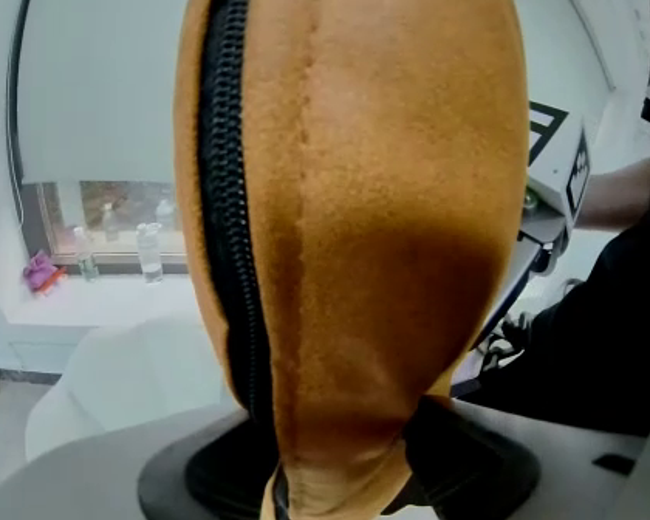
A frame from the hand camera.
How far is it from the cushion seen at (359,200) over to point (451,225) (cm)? Approximately 3.0 centimetres.
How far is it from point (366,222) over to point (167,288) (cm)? Approximately 98.9 centimetres.
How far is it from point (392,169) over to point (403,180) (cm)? Approximately 0.4 centimetres.
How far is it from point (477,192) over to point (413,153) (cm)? Approximately 2.5 centimetres.
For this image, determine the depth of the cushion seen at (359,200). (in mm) Approximately 64 millimetres.
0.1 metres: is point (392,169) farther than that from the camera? No.
